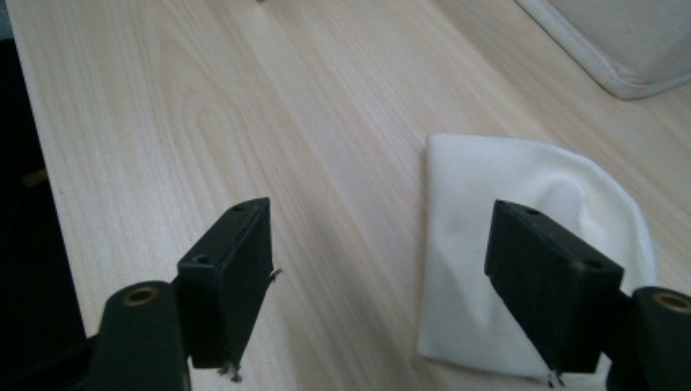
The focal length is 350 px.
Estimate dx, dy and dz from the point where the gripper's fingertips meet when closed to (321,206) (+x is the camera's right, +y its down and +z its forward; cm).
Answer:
(-1.8, -0.4, 3.3)

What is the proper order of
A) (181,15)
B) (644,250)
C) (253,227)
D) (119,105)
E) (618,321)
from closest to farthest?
(618,321)
(253,227)
(644,250)
(119,105)
(181,15)

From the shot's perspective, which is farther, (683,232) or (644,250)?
(683,232)

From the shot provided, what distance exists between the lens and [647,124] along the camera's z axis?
0.158 metres

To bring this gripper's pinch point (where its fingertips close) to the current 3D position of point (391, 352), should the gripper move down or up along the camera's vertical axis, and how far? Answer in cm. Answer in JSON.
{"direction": "down", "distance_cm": 4.7}

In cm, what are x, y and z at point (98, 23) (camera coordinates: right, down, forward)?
(-13.1, -9.2, 18.7)

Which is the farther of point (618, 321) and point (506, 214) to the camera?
point (506, 214)

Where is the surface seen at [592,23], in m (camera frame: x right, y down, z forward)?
(0.112, -0.078, 0.159)

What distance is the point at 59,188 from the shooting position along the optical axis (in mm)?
150

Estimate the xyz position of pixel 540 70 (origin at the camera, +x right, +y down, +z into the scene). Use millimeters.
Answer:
(95, -61, 170)

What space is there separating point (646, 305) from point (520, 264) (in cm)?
2.5

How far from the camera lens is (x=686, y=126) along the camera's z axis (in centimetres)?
15.7

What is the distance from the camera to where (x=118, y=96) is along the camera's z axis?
0.168 m

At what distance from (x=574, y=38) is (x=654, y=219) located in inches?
3.58

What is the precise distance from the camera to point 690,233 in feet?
0.454

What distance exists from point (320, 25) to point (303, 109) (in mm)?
53

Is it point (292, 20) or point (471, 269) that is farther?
point (292, 20)

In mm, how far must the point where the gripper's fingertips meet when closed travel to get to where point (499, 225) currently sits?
38

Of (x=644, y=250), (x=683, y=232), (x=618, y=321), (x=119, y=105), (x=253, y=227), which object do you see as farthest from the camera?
(x=119, y=105)

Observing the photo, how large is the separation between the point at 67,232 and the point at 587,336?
177 mm

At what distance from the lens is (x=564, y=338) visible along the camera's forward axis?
68mm

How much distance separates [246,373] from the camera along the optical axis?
0.403 feet

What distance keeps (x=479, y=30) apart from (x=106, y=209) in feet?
0.637

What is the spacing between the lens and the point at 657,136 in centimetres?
15.5

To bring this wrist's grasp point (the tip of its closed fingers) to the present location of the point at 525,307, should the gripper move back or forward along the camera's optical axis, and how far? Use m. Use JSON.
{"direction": "back", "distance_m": 0.032}

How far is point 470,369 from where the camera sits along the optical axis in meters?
0.122

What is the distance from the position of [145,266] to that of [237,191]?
4.5cm
